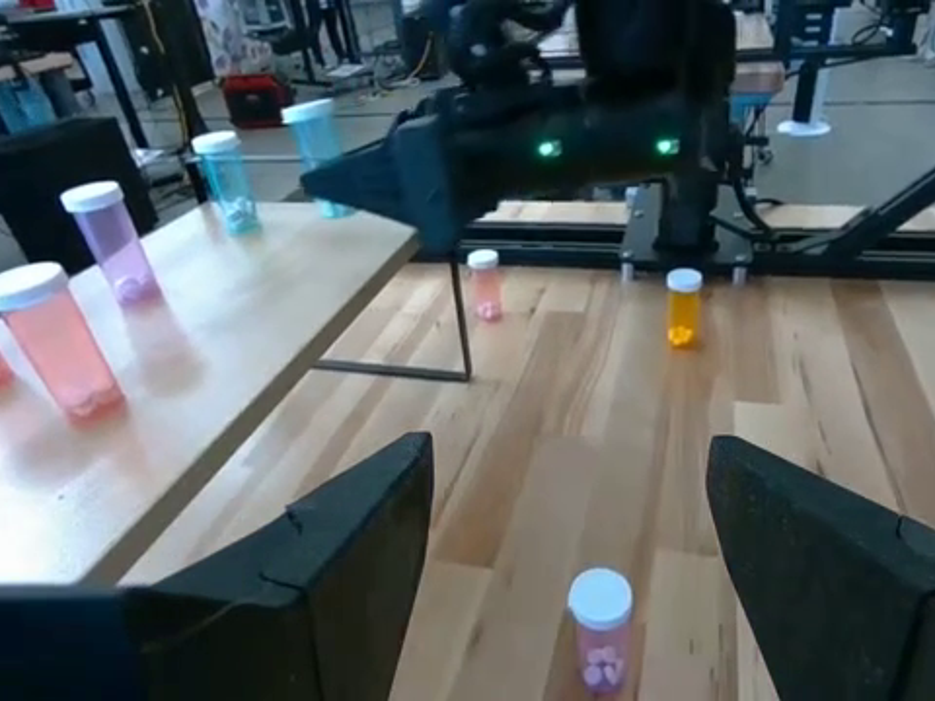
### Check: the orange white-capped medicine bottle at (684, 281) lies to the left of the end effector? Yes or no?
No.

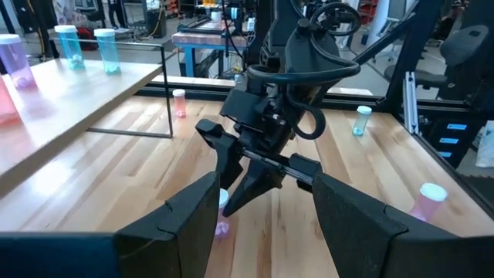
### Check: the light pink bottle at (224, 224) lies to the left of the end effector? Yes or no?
Yes.

